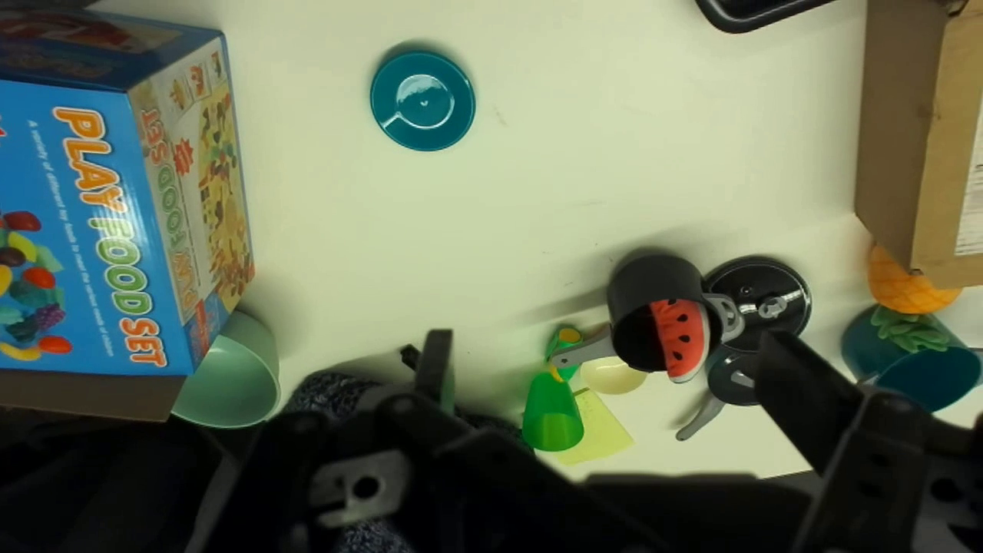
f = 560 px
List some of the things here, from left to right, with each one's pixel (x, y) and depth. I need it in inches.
1. play food set box: [125, 248], 18.4 in
2. light green bowl: [236, 385], 29.0 in
3. teal saucer: [422, 100], 20.7 in
4. green plastic cup: [552, 422], 28.1 in
5. yellow sticky note: [604, 435], 32.3 in
6. black toy pot: [643, 279], 23.1 in
7. toy watermelon slice: [682, 327], 23.4 in
8. black pot lid: [728, 379], 27.5 in
9. black pot lid: [769, 295], 24.9 in
10. toy pineapple: [890, 284], 22.5 in
11. teal cup: [918, 357], 25.3 in
12. brown cardboard box: [919, 188], 18.0 in

